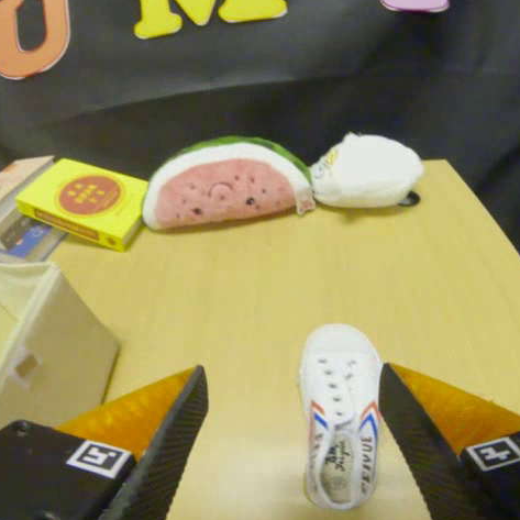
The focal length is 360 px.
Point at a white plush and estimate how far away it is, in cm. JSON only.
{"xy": [368, 170], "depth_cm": 55.1}
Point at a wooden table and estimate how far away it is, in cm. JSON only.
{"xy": [289, 286], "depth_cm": 46.3}
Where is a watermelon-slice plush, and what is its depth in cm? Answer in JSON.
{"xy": [227, 185], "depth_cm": 56.4}
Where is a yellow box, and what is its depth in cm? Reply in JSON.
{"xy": [86, 200], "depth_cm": 57.9}
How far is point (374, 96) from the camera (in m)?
0.77
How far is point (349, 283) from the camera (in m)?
0.46
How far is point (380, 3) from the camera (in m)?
0.64
